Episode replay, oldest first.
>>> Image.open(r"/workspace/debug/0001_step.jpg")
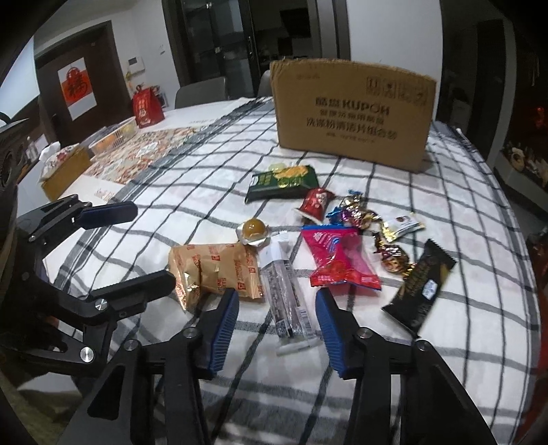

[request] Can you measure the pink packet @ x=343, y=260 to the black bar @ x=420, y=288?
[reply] Just about 75 millimeters.
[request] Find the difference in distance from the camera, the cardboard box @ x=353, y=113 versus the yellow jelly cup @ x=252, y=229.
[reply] Close to 41 millimeters.
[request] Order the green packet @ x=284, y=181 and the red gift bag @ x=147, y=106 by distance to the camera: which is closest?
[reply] The green packet is closest.
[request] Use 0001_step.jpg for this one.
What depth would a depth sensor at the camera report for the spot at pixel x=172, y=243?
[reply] Maybe 228 millimeters.
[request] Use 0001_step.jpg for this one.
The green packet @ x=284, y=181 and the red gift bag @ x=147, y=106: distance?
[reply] About 884 millimeters.
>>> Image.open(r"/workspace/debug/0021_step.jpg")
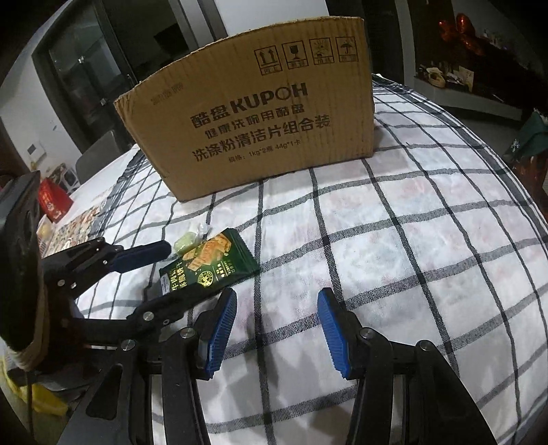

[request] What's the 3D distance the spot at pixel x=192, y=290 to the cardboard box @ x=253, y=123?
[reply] roughly 147 millimeters
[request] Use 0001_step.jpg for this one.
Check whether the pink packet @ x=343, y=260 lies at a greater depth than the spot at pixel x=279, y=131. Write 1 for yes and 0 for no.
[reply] 0
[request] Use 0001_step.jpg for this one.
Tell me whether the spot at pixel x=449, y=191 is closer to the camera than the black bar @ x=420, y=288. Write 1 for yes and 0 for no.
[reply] 0
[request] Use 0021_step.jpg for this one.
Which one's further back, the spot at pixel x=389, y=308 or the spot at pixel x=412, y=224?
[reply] The farther one is the spot at pixel x=412, y=224.
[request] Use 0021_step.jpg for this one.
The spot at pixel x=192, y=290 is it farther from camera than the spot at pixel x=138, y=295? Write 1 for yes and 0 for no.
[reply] 0
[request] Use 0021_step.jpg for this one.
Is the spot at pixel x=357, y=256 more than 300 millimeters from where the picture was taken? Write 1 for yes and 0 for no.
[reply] 0
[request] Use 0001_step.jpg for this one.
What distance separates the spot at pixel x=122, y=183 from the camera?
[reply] It's 376 millimeters away.
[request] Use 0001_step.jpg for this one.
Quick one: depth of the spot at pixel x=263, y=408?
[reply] Roughly 112 millimeters from the viewpoint.
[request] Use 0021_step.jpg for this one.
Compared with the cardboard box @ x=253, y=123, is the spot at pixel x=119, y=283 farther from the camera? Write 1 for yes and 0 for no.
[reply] 1
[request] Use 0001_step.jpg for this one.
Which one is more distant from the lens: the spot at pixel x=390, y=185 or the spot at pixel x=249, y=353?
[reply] The spot at pixel x=390, y=185 is further.
